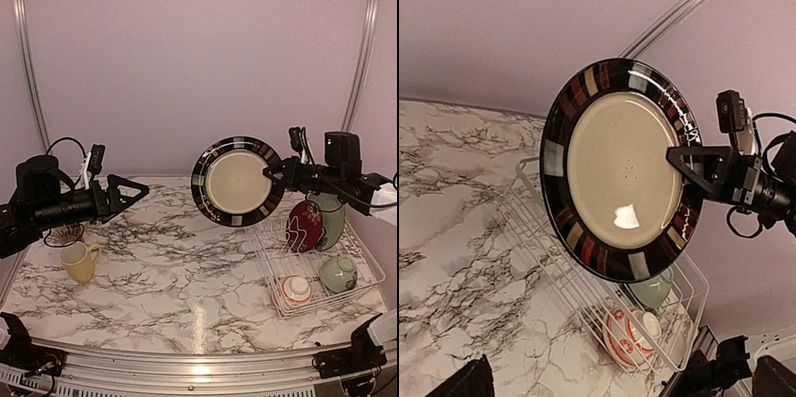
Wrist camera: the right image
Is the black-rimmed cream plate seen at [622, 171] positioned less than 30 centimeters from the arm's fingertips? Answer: Yes.
